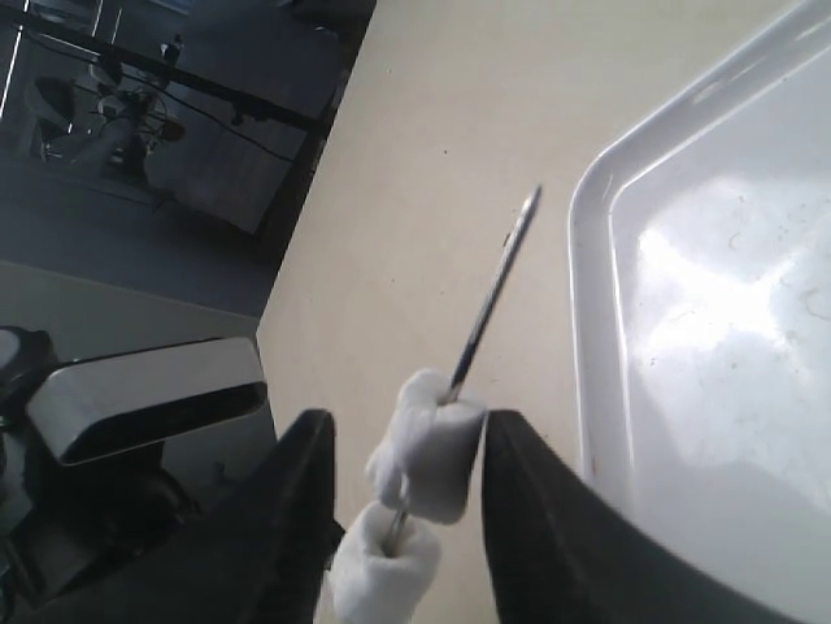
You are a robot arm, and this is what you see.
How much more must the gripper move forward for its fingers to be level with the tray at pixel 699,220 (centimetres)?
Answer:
11.8
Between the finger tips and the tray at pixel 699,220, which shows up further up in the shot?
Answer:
the tray at pixel 699,220
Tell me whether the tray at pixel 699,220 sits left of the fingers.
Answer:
no
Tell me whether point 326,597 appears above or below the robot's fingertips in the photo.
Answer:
below
